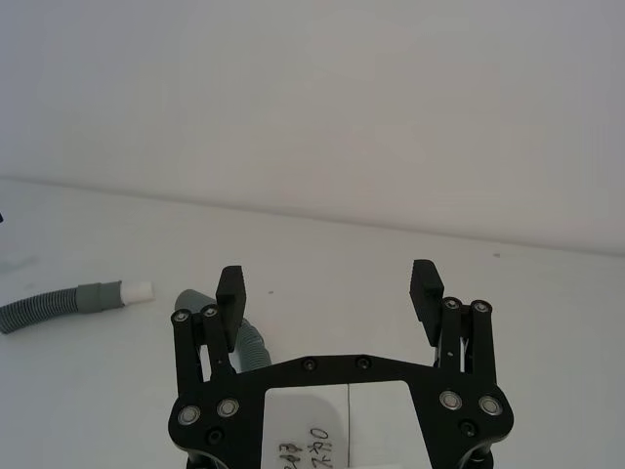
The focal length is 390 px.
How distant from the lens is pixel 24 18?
0.42m

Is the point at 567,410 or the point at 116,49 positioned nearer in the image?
the point at 567,410

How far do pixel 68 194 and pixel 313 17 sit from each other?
1.306 feet

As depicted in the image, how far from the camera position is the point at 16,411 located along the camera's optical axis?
0.876 ft

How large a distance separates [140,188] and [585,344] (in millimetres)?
543

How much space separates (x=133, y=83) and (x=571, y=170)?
0.50 meters

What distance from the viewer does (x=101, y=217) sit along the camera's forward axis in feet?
1.57

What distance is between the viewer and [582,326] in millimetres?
360

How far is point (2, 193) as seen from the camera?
20.15 inches

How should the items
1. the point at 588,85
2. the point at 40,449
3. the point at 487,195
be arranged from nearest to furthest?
the point at 40,449, the point at 588,85, the point at 487,195

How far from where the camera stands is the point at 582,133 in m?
0.39

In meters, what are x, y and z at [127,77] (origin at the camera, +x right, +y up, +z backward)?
(-0.217, 0.182, -0.441)

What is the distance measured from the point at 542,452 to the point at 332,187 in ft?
1.05

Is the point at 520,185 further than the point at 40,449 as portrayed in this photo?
Yes

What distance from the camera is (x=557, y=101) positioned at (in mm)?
374

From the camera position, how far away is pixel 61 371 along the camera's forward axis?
29.4cm

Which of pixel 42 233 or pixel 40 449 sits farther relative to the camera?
pixel 42 233

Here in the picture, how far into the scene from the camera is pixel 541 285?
1.336 ft

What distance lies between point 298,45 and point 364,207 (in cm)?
19.7

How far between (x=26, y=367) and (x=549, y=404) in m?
0.41

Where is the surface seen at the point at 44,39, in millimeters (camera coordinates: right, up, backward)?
(-305, 220, -430)

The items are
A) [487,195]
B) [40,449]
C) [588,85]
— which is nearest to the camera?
[40,449]

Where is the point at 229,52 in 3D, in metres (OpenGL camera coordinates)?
(-0.089, 0.192, -0.402)
